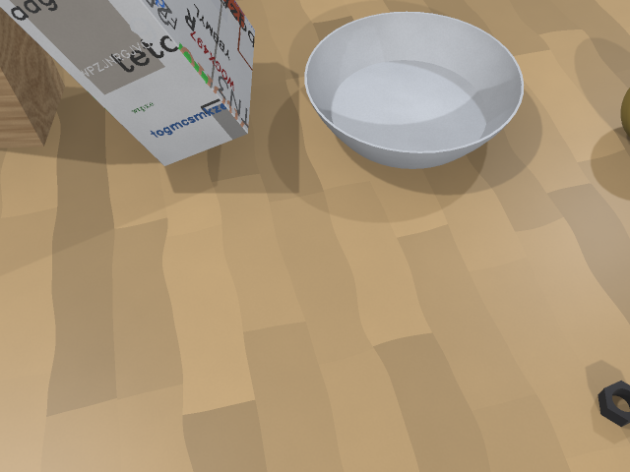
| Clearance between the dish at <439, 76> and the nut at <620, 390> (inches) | 4.3 |
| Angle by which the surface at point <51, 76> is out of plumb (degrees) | 0 |
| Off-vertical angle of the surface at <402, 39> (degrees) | 30 |
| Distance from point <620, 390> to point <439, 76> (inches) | 7.2 |
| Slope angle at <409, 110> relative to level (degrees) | 0 |
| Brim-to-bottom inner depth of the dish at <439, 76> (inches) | 0.9 |
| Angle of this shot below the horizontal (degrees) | 54 |
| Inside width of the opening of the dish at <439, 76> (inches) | 4.0 |
